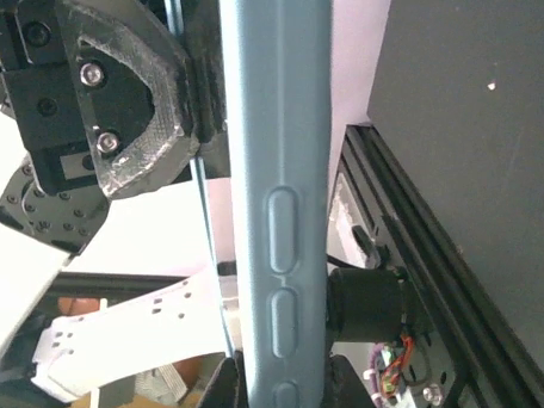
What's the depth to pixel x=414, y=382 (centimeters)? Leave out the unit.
36.2
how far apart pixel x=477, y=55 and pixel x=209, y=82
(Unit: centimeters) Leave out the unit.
28.7
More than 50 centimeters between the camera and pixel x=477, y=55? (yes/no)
No.
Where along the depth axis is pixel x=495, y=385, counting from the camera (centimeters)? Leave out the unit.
27.4
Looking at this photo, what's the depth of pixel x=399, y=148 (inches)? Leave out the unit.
18.2
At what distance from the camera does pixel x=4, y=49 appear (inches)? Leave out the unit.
5.8
